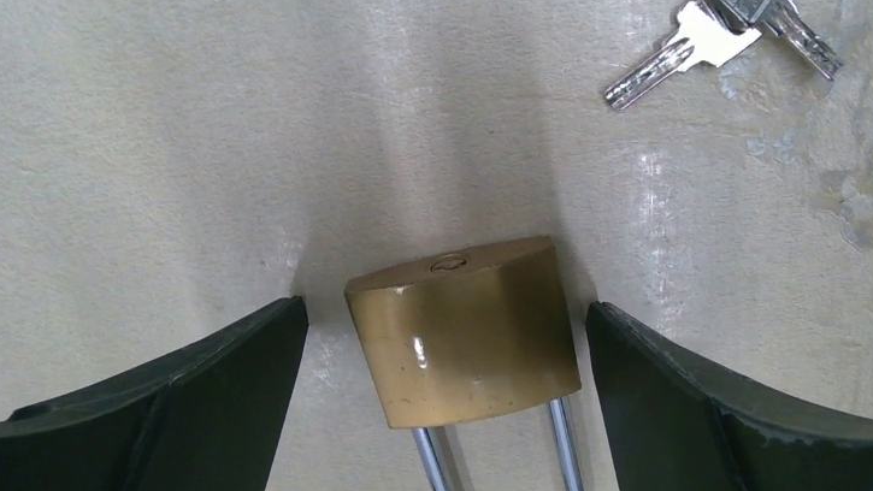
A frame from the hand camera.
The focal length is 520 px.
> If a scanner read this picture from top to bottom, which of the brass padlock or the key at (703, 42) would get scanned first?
the key
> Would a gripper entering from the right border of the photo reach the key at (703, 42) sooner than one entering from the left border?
yes
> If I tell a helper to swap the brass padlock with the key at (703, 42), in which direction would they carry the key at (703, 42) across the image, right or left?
left
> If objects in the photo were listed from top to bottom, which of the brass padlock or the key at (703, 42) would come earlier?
the key
